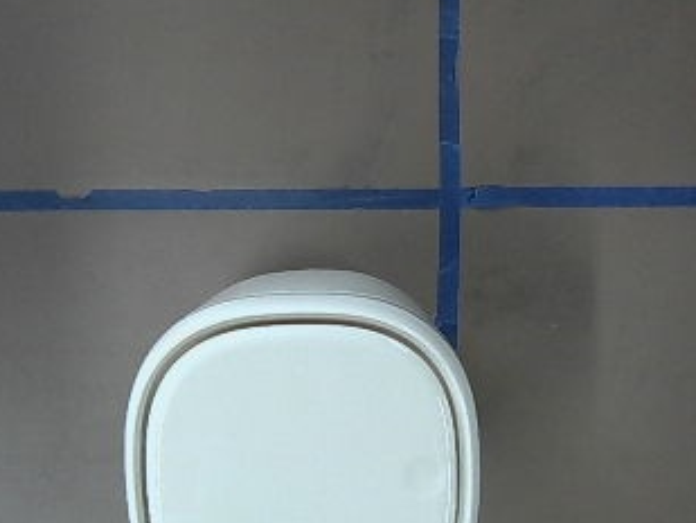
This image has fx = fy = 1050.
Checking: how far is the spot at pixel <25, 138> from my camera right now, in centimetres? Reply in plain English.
The distance between the lens and the spot at pixel <25, 138> is 50.3 cm.
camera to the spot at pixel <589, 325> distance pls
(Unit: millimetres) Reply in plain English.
The spot at pixel <589, 325> lies at roughly 514 mm from the camera.
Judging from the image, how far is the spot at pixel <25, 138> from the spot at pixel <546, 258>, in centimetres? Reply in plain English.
A string stretched from the spot at pixel <25, 138> to the spot at pixel <546, 258> would measure 25.7 cm.
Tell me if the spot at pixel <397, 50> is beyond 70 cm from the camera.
no
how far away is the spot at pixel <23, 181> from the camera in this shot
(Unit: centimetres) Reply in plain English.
Seen from the camera, the spot at pixel <23, 181> lies at a depth of 50.6 cm.
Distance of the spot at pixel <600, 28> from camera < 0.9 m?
yes
